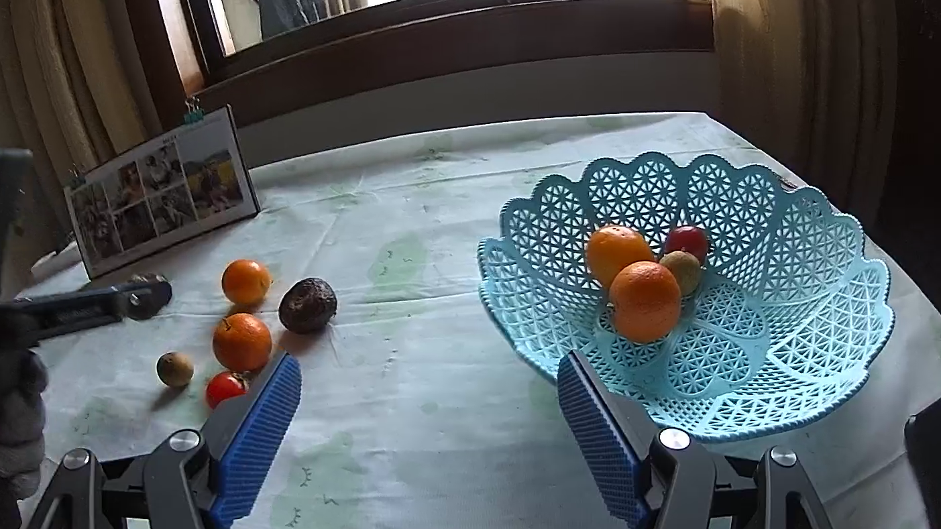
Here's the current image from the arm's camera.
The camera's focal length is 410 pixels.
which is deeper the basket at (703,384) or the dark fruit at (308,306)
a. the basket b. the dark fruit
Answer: b.
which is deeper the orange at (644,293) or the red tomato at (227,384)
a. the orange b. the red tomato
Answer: b.
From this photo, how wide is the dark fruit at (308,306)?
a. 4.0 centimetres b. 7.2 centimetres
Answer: a.
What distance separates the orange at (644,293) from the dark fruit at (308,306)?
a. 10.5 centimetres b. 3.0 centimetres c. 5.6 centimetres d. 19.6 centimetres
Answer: d.
